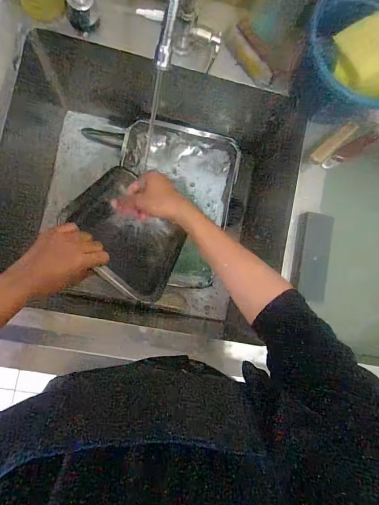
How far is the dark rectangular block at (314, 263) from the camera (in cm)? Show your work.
Edges: (319, 213), (308, 301)
Actual span ≈ 15.3 cm
Apparent span = √((319 - 308)² + (301 - 213)²) = 89 px
Focal length ≈ 330 px
Distance = focal length · actual span / apparent span = 330 · 15.3 / 89 = 56.7 cm
